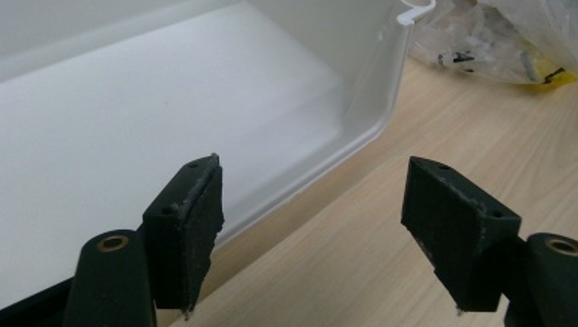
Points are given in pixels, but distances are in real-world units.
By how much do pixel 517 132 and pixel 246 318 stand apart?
0.726 feet

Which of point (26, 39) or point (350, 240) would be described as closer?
point (350, 240)

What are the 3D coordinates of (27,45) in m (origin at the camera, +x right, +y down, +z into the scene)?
(-0.183, -0.082, 0.223)

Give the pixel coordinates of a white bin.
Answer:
(376, 92)

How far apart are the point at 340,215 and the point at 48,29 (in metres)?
0.236

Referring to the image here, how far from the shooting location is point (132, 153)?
191mm

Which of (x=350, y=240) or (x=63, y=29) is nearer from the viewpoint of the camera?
(x=350, y=240)

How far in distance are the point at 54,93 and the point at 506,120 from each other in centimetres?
31.4

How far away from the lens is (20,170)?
0.178m

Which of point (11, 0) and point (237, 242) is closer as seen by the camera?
point (237, 242)

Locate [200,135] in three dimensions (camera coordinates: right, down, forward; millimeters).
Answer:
(-55, -17, 203)

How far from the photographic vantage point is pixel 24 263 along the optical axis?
6.02 inches

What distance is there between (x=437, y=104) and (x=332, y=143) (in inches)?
3.71

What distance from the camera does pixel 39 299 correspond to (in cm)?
5.9

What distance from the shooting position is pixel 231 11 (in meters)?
0.275

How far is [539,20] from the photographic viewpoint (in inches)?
8.05

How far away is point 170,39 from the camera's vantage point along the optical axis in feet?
0.815

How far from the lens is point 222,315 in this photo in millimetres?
150
